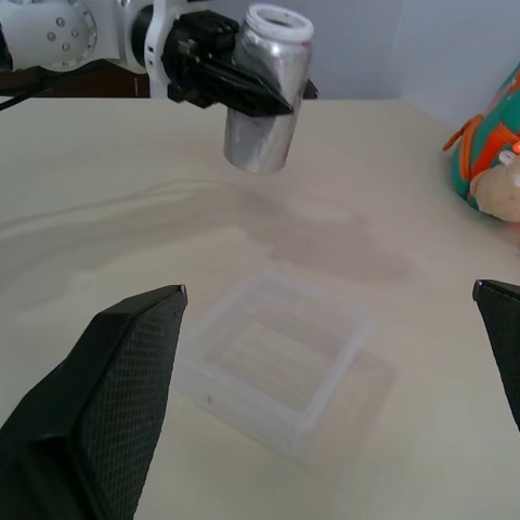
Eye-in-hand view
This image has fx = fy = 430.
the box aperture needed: 4 inches.
